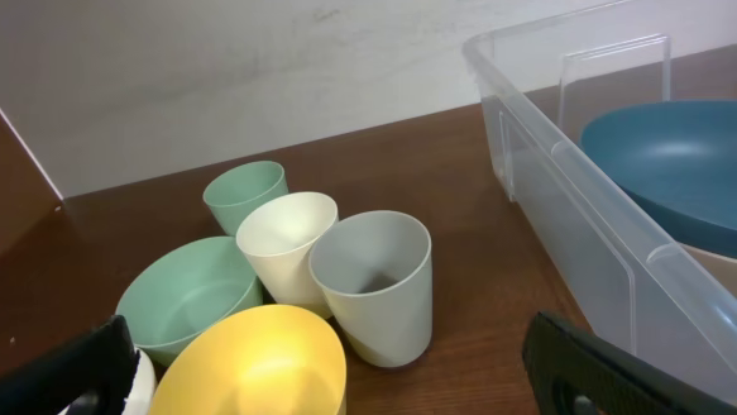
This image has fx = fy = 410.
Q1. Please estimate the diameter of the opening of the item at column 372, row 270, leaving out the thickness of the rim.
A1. approximately 70mm

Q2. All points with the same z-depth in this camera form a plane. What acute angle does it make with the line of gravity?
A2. approximately 33 degrees

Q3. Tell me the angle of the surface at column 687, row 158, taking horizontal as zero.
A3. approximately 13 degrees

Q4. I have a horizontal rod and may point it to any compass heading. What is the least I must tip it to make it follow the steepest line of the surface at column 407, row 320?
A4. approximately 79 degrees

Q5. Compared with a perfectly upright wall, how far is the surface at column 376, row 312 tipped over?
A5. approximately 9 degrees

